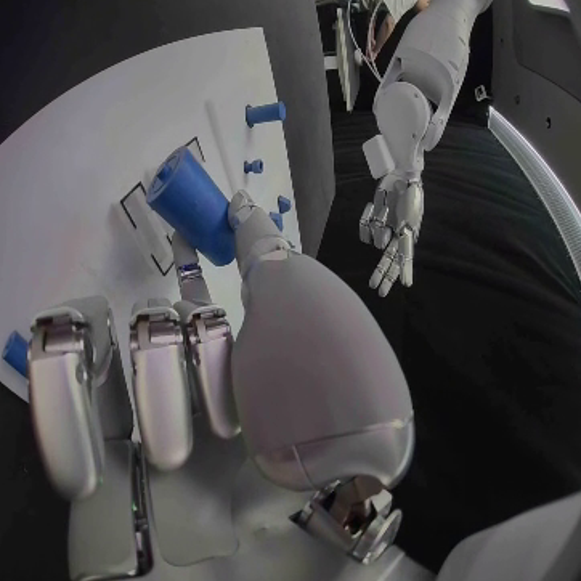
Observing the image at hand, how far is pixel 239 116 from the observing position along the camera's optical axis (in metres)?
0.202

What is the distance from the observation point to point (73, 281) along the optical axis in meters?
0.084

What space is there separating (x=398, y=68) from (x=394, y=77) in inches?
0.67

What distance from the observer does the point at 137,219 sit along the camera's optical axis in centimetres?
12.1

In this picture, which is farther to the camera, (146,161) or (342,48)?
(342,48)

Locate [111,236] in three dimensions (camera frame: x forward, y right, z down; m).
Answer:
(0.105, -0.113, -0.027)

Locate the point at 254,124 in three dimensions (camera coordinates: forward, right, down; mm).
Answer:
(212, -36, -150)

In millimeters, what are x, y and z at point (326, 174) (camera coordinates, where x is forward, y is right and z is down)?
(650, 122, -293)

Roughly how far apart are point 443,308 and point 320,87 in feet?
2.733

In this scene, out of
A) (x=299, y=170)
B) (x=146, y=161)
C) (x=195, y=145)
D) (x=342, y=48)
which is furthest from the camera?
(x=342, y=48)

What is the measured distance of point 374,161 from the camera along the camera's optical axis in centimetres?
27.4

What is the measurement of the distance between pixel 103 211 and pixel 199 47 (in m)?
0.150

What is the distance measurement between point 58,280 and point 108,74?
0.360 ft

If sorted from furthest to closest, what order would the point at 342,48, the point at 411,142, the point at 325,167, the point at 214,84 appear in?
1. the point at 342,48
2. the point at 325,167
3. the point at 411,142
4. the point at 214,84

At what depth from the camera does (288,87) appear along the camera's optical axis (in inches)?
12.46

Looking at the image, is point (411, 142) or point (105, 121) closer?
point (105, 121)

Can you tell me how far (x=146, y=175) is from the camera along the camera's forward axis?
12.1 cm

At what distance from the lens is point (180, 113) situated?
13.5cm

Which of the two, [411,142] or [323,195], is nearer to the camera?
[411,142]

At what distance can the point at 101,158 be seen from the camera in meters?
0.088

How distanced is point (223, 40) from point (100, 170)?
0.574 ft

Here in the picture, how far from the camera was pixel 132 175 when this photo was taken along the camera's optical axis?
11.1 cm

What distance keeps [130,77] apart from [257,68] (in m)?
0.184
